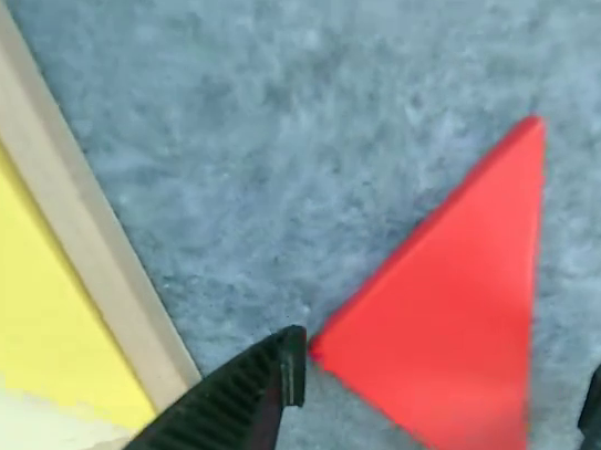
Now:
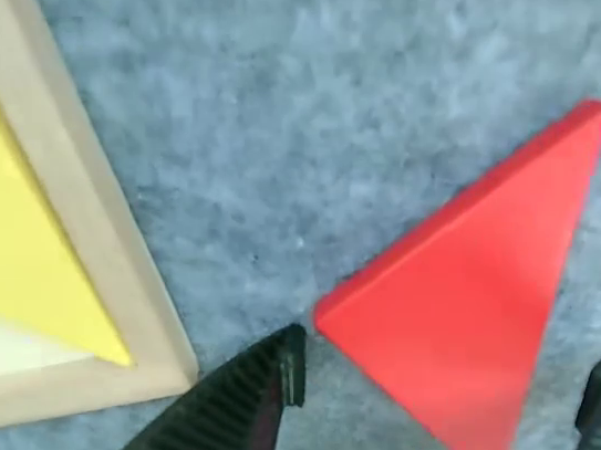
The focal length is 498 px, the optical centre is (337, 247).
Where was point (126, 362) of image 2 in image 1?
hidden
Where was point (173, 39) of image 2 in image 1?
[183, 154]
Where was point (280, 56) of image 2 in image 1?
[271, 157]
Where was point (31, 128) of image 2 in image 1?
[73, 239]
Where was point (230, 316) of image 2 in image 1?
hidden
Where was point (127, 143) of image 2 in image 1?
[153, 240]
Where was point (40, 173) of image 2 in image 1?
[82, 274]
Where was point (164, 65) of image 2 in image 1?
[178, 175]
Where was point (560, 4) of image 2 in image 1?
[501, 88]
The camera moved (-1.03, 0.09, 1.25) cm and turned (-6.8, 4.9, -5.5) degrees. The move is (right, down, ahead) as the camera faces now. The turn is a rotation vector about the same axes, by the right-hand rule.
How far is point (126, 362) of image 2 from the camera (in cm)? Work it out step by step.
Same point in image 1: hidden, so can't triangulate
Estimated depth ≈ 11.0 cm
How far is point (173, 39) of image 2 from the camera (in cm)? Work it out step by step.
Same point in image 1: (183, 154)
Lens distortion: small
Corrected for the turn = (183, 154) rotated by (6.8, -4.9, 5.5) degrees = (142, 70)
Parallax in x = 142 − 173 = -31 px
Pixels from centre = 142 − 337 = -195 px
Depth = (focal length × move right − pixels from centre × move ahead) ÷ parallax = (498 × (-1.03) − (-195) × 1.25) ÷ (-31) = (-512.94 − (-243.75)) ÷ (-31) = -269.19 ÷ (-31) = 8.7 cm
